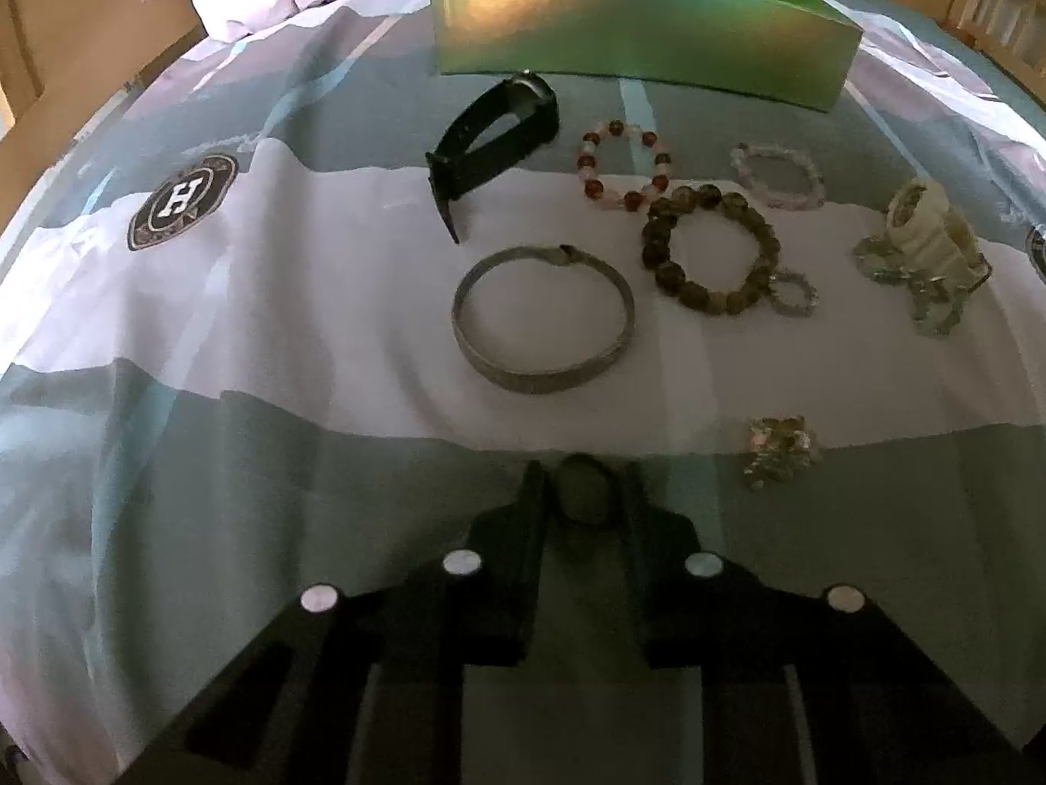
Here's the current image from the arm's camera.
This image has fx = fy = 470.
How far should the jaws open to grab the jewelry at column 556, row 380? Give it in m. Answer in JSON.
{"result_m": 0.061}
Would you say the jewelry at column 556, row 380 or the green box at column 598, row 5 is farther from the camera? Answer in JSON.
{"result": "green box"}
